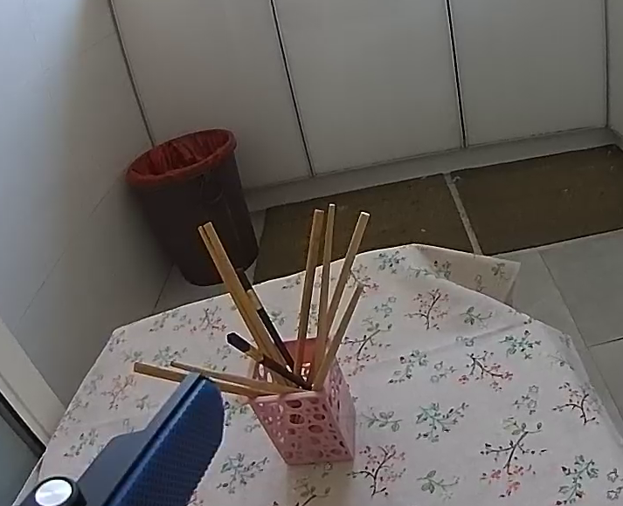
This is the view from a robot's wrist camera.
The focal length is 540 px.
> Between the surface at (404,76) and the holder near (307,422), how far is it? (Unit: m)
about 1.00 m
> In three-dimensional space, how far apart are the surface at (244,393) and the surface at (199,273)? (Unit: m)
about 0.86 m
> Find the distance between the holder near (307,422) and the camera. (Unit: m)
about 0.45 m
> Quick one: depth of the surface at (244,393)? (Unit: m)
about 0.44 m
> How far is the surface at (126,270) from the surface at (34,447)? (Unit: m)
about 0.60 m
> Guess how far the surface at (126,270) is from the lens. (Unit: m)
about 1.16 m
